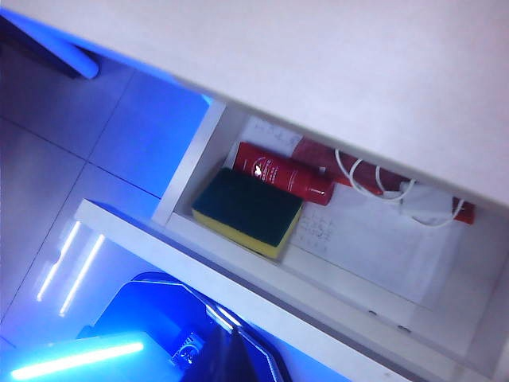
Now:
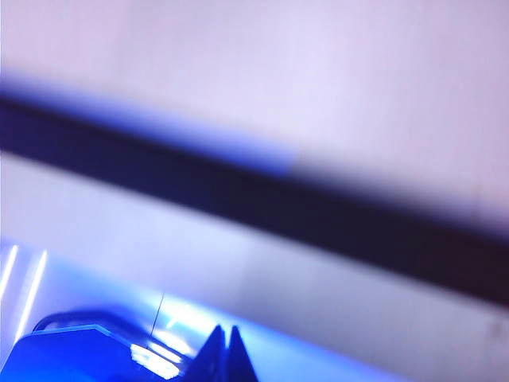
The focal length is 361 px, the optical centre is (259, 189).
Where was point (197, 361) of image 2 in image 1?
on the gripper
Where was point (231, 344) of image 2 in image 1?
on the gripper
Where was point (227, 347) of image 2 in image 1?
on the gripper
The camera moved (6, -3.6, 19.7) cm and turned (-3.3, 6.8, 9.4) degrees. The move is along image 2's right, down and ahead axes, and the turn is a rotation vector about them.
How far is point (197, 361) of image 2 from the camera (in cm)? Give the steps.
Match in image 1: it moves with the camera, so can't triangulate
Estimated depth ≈ 8.1 cm
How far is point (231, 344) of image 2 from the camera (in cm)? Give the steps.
Match in image 1: it moves with the camera, so can't triangulate
Estimated depth ≈ 8.7 cm
